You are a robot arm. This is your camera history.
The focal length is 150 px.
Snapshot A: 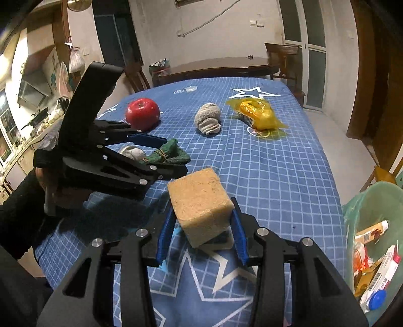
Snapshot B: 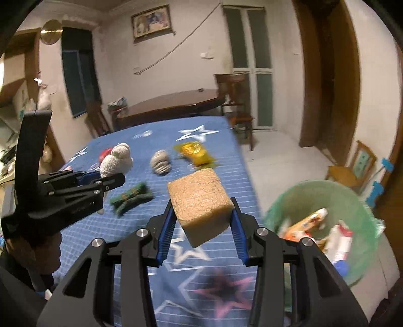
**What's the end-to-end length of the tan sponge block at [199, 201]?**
5.5 centimetres

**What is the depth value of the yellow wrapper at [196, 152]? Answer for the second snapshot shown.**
35.9 centimetres

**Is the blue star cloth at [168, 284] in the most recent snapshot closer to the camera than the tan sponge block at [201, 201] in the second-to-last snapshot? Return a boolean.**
false

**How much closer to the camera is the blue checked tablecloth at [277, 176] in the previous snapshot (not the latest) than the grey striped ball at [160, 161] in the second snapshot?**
18.1 centimetres

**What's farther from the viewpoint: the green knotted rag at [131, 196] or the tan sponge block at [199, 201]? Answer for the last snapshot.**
the green knotted rag

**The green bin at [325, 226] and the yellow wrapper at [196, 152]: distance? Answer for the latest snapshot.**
37.0 centimetres

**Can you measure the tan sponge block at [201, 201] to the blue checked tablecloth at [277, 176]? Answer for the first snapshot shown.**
11.6 centimetres

